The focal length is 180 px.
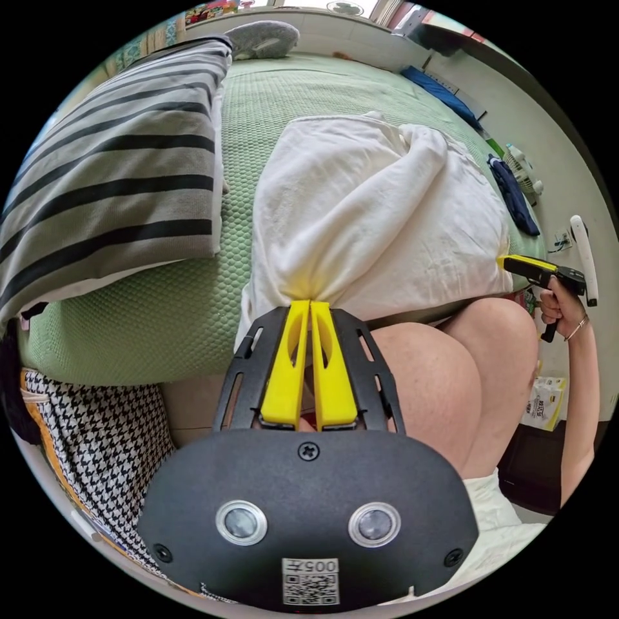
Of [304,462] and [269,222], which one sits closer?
[304,462]

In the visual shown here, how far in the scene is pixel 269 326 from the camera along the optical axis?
0.326 feet

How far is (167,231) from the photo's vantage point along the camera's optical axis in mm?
86

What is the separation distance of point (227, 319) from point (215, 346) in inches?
1.13

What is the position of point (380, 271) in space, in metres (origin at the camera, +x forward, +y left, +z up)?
(0.155, -0.063, 0.039)

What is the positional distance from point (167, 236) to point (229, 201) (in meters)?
0.08

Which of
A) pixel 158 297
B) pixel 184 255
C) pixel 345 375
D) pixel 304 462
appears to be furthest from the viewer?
pixel 158 297

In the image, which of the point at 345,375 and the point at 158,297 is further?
the point at 158,297

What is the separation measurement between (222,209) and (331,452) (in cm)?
18.8

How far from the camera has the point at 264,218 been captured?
133mm

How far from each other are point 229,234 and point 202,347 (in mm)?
103

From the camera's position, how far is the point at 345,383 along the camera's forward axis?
7.5 centimetres

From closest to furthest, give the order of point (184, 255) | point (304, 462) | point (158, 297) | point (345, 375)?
1. point (304, 462)
2. point (345, 375)
3. point (184, 255)
4. point (158, 297)

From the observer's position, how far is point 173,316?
12.9 centimetres

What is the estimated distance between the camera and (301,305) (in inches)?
4.62

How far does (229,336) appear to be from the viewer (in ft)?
0.47

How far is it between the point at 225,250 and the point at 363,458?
164 mm

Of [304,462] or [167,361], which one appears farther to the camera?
[167,361]

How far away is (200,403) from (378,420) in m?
0.59

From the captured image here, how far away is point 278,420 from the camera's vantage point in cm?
6.2

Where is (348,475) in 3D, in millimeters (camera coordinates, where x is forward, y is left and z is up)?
(41, -11, -48)

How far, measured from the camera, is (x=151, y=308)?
12.2 cm

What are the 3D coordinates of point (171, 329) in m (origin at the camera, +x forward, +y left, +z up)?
(0.131, 0.124, -0.013)
